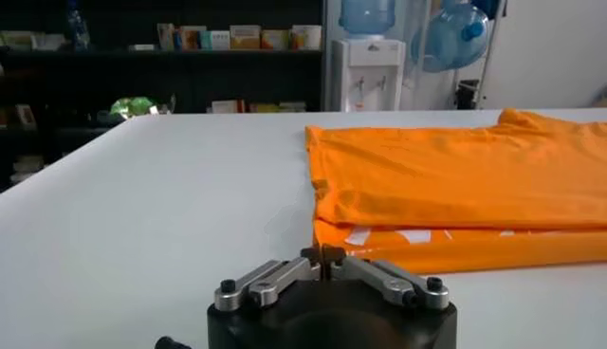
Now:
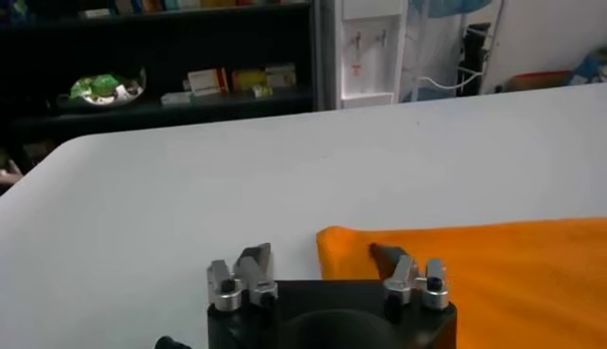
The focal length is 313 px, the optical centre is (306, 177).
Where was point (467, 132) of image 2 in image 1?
[420, 126]
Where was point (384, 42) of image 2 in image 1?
[384, 86]
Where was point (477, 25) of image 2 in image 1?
[467, 81]
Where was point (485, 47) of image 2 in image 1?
[474, 100]
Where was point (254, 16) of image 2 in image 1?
[274, 59]
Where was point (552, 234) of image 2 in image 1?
[452, 168]
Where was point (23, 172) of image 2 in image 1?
hidden
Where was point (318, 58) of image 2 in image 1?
[326, 97]
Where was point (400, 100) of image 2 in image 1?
hidden
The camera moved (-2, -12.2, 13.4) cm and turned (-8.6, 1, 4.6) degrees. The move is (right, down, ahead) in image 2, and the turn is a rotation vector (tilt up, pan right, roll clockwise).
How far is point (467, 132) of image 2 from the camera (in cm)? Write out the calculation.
Same point in image 1: (420, 126)
Lens distortion: small
Without the rotation = (420, 126) rotated by (8.6, -1, -4.6) degrees = (412, 67)
Parallax in y = 67 − 132 = -65 px
Pixels from centre = 67 − 177 = -110 px
Depth = (focal length × move down − pixels from centre × move ahead) / parallax = (313 × (-12.2) − (-110) × 13.4) / (-65) = (-3818.6 − (-1474)) / (-65) = -2344.6 / (-65) = 36.1 cm
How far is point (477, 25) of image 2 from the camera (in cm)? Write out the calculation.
Same point in image 1: (467, 81)
Lens distortion: small
Without the rotation = (467, 81) rotated by (8.6, -1, -4.6) degrees = (460, 14)
Parallax in x = 460 − 477 = -17 px
Pixels from centre = 460 − 306 = 154 px
Depth = (focal length × move right − pixels from centre × move ahead) / parallax = (313 × (-2) − 154 × 13.4) / (-17) = (-626 − 2063.6) / (-17) = -2689.6 / (-17) = 158.2 cm
